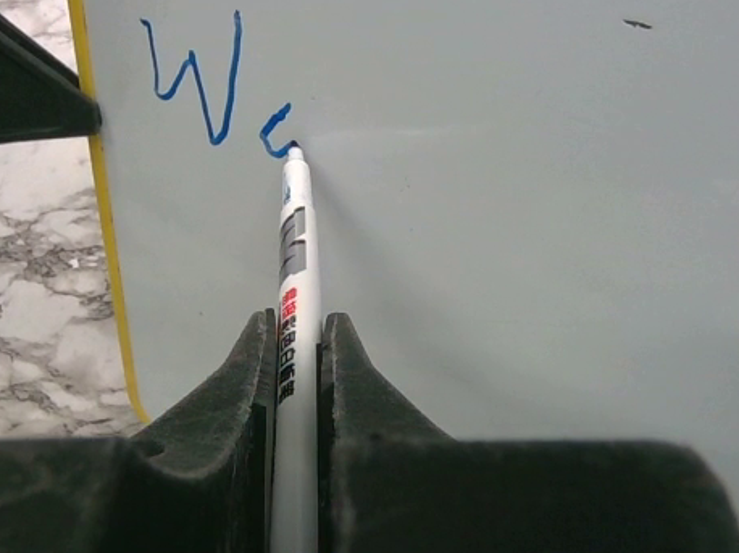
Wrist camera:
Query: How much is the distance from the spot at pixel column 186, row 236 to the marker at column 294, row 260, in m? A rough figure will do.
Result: That's roughly 0.10m.
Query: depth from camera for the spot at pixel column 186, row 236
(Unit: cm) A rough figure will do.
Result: Around 23cm.
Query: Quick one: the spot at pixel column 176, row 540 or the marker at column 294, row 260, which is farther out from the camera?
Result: the marker at column 294, row 260
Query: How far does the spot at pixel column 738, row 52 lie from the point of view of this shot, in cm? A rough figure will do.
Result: That's 13cm.
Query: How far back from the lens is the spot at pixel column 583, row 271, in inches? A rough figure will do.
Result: The depth is 7in.
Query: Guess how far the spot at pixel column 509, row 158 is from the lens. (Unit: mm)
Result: Approximately 162mm.
